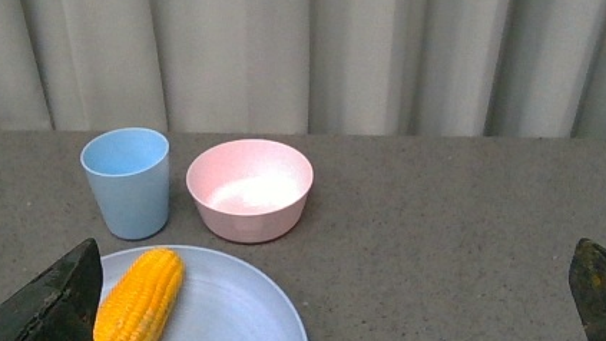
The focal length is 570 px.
Q1. tool tip to the corn, distance please
In centimeters, please. Reply in plain English.
A1. The gap between the jaw tips and the corn is about 33.4 cm.

